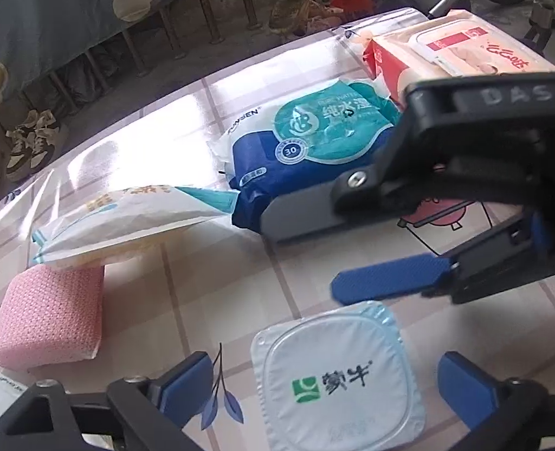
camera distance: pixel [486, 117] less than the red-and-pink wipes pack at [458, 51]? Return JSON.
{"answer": true}
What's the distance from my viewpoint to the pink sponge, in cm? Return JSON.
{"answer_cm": 22.3}
